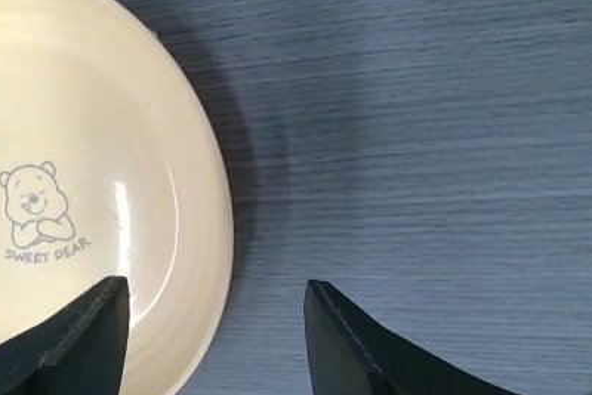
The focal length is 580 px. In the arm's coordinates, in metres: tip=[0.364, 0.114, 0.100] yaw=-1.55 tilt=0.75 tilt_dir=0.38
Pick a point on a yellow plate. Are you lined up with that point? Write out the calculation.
Yellow plate: pixel (17, 150)
Where the gripper would land if lowered straight down: (281, 231)
Offset right in the image ~ -0.110 m
Offset up in the image ~ 0.029 m
Image right, in the arm's axes = (cos(yaw), sin(yaw)) = (cos(-1.55), sin(-1.55)) = (0.021, -1.000)
Image up, in the arm's axes = (-sin(yaw), cos(yaw)) = (1.000, 0.021)
Move = offset right * image right + offset up * image up = -0.110 * (0.021, -1.000) + 0.029 * (1.000, 0.021) = (0.027, 0.111) m
Goal = tip + move = (0.364, 0.114) + (0.027, 0.111) = (0.391, 0.225) m
Length of the move = sqrt(0.027**2 + 0.111**2) = 0.114 m
Lined up (within 0.02 m)? 0.114 >= 0.02, so no
